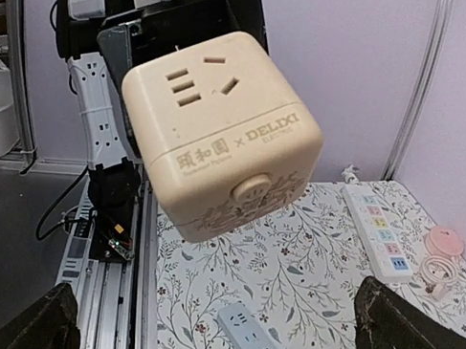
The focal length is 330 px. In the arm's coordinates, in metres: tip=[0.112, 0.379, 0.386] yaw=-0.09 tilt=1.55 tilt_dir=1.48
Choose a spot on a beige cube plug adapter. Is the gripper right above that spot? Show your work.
Beige cube plug adapter: at (231, 141)
Where the gripper would land: below the picture
Offset right in the picture ≈ 0.000 m
Offset up in the picture ≈ 0.023 m
Picture right, in the arm's axes = (cos(yaw), sin(yaw)) = (cos(-0.09), sin(-0.09)) = (0.996, -0.090)
Picture up, in the arm's axes = (-sin(yaw), cos(yaw)) = (0.090, 0.996)
Move = offset right * picture right + offset up * picture up = 0.000 * (0.996, -0.090) + 0.023 * (0.090, 0.996) = (0.002, 0.023) m
Target = tip + move = (0.112, 0.379) + (0.002, 0.023) = (0.114, 0.402) m
Length of the move = sqrt(0.002^2 + 0.023^2) = 0.023 m
Lined up (within 0.02 m)? 0.023 >= 0.02, so no
